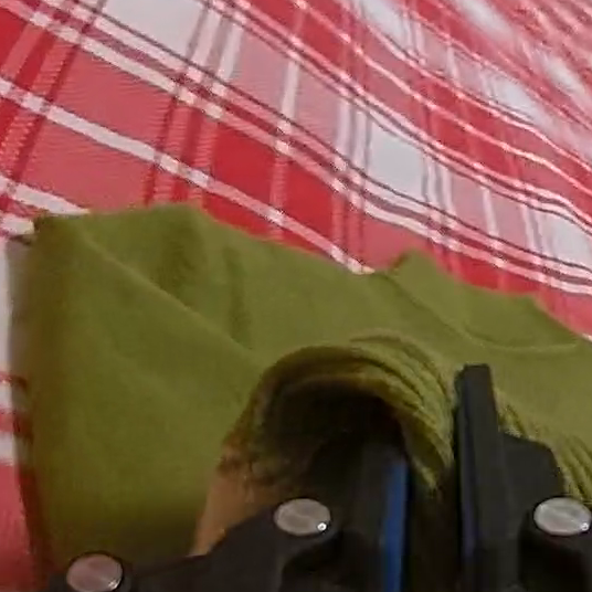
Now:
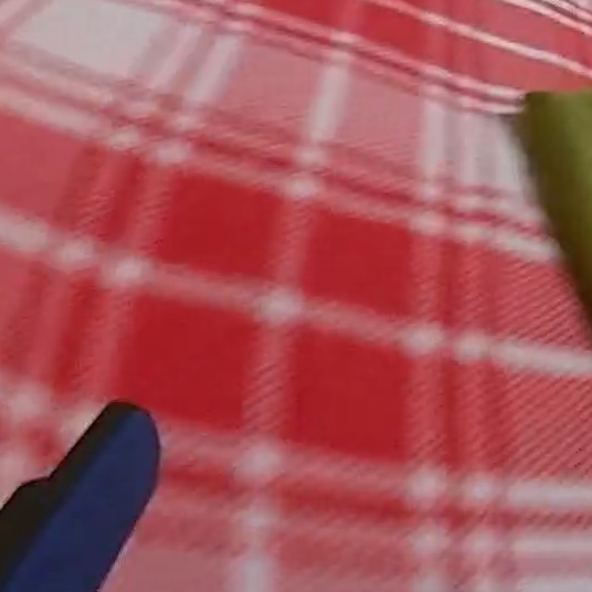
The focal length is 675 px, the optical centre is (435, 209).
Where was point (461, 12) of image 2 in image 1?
[40, 78]
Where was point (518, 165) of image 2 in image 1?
[4, 315]
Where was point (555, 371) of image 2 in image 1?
out of view
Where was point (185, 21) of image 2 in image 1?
out of view
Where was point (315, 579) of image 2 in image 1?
out of view
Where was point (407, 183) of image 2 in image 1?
out of view
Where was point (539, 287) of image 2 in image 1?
out of view
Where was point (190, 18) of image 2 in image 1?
out of view
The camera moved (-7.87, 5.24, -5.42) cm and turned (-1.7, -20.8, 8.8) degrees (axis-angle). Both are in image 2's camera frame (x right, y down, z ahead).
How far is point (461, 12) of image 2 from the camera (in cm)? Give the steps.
In image 1: (40, 78)
Lens distortion: too large to triangulate
Depth ≈ 30.1 cm
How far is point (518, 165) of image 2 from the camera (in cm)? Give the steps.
In image 1: (4, 315)
Lens distortion: too large to triangulate
Depth ≈ 24.2 cm
